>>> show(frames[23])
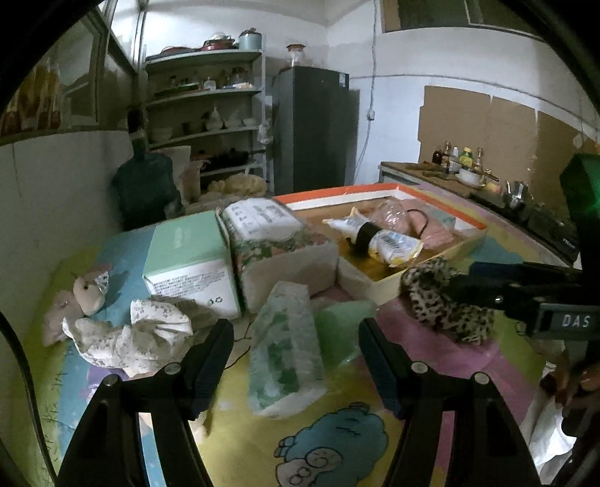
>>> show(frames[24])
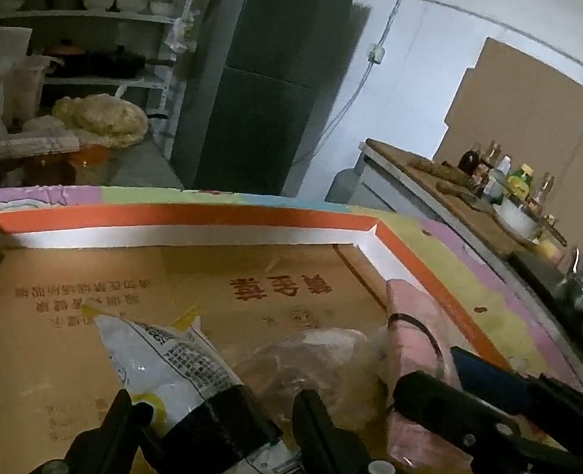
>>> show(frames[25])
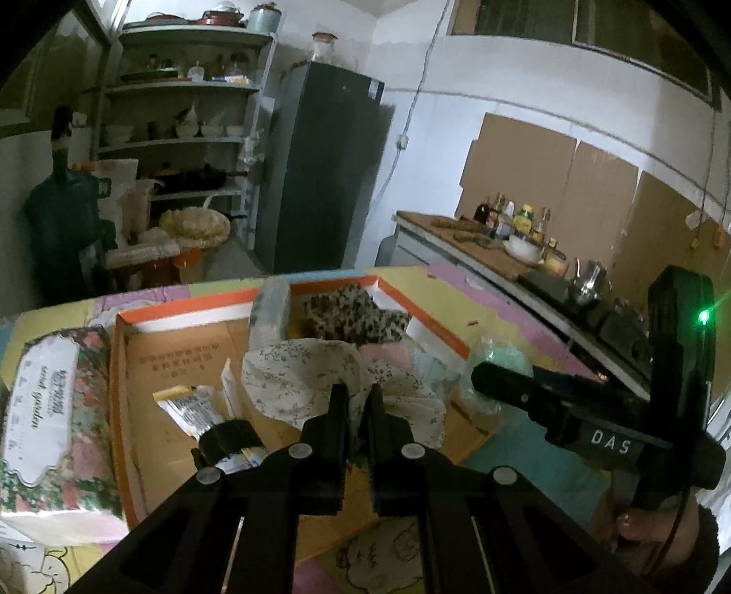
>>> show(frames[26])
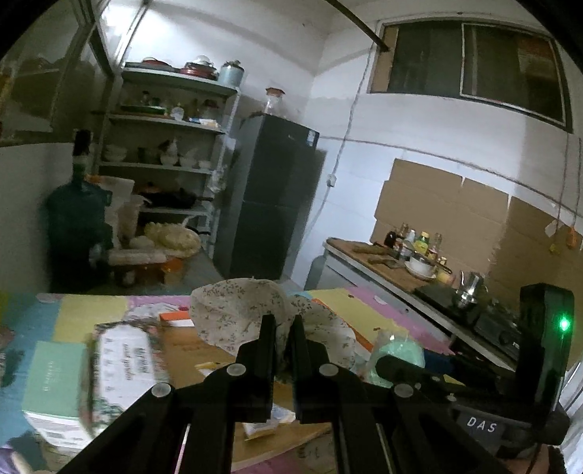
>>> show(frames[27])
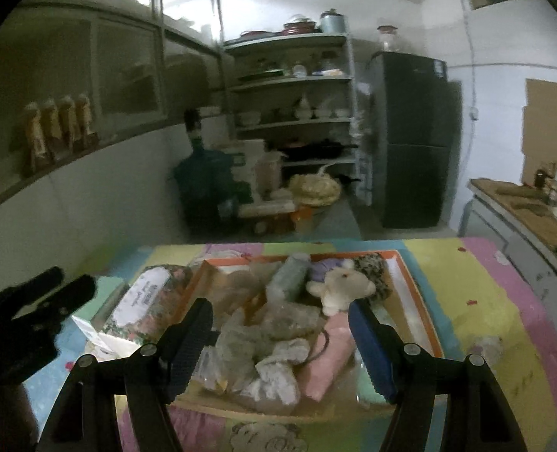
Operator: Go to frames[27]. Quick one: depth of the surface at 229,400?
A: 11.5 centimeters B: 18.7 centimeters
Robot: B: 18.7 centimeters
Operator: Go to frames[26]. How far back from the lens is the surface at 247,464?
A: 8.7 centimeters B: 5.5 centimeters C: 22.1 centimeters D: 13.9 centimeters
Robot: D: 13.9 centimeters
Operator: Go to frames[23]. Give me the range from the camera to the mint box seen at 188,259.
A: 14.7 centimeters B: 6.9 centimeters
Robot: A: 14.7 centimeters
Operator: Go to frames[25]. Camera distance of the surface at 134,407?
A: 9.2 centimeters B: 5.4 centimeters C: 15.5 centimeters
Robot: C: 15.5 centimeters
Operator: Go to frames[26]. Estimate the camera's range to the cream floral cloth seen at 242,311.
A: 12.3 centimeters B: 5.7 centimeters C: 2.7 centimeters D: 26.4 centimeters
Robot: A: 12.3 centimeters
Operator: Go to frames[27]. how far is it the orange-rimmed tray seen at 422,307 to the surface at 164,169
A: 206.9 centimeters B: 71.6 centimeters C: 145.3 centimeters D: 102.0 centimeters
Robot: D: 102.0 centimeters
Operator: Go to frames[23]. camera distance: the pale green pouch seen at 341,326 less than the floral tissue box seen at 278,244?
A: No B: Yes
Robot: B: Yes
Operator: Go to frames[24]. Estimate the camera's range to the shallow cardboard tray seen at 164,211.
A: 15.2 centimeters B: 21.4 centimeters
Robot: B: 21.4 centimeters
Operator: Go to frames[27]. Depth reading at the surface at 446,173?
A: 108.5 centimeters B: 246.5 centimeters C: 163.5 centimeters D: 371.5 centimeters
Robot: C: 163.5 centimeters
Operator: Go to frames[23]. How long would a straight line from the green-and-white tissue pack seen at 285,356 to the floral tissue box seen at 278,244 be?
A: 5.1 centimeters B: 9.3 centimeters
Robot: B: 9.3 centimeters
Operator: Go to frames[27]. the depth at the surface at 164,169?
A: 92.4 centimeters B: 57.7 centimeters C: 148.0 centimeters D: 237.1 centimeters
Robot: A: 92.4 centimeters
